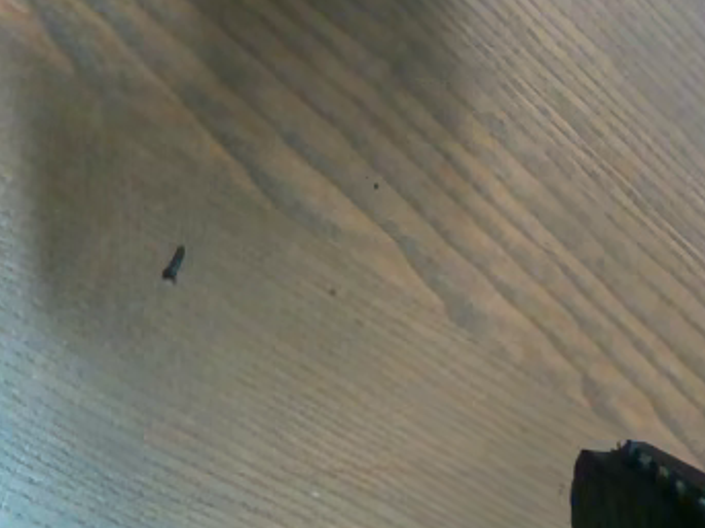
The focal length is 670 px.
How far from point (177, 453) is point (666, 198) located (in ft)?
0.796

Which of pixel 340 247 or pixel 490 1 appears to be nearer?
pixel 340 247

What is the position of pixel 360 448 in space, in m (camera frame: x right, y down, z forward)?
(0.002, 0.069, 0.254)

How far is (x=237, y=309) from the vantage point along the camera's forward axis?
0.229 m

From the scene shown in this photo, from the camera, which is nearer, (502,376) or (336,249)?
(336,249)

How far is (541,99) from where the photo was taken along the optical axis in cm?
28.3

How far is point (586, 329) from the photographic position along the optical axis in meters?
0.302

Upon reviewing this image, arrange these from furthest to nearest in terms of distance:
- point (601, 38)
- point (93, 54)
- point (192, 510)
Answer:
point (601, 38) → point (192, 510) → point (93, 54)

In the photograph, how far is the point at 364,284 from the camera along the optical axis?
251 millimetres

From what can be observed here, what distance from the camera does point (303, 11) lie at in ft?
0.767

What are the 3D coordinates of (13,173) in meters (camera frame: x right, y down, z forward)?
(-0.104, -0.028, 0.194)

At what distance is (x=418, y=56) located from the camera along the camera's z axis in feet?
0.840

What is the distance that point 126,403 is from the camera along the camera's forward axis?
213 mm

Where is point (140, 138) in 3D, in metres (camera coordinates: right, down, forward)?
(-0.069, -0.041, 0.211)

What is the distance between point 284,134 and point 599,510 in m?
0.168

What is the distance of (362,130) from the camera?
0.247 m

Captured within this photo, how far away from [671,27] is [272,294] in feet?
0.731

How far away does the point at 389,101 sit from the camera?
251 millimetres

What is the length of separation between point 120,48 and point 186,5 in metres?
0.027

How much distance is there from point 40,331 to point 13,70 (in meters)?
0.081

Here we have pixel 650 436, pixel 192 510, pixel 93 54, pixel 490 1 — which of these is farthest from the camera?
pixel 650 436

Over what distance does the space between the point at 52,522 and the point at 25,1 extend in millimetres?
164

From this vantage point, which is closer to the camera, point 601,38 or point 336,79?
point 336,79
